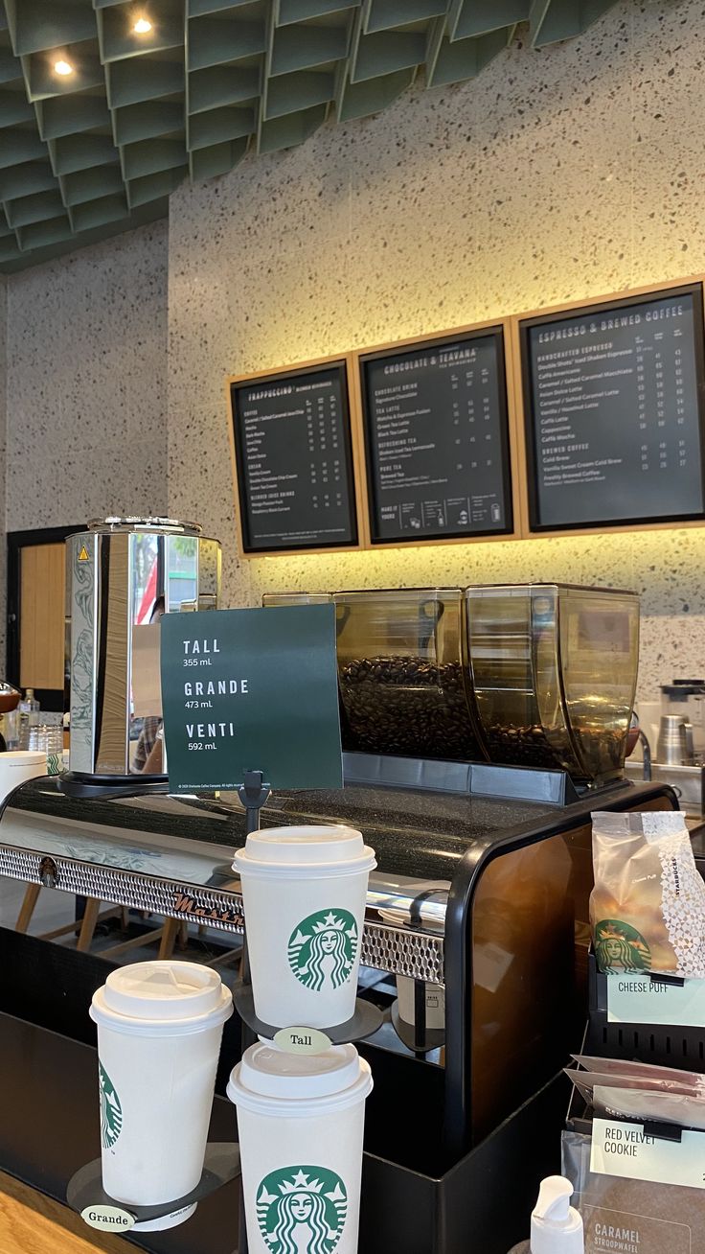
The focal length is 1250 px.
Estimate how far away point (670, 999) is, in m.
0.878
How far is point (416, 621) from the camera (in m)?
1.169
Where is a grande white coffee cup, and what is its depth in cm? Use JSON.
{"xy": [158, 1079], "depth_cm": 78.1}
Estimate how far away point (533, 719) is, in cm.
111.2
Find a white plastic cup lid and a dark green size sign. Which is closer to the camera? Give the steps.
White plastic cup lid: pixel (297, 1072), depth ≈ 75.9 cm
Dark green size sign: pixel (251, 697), depth ≈ 89.2 cm
Comparison: 75.9 < 89.2
Closer: white plastic cup lid
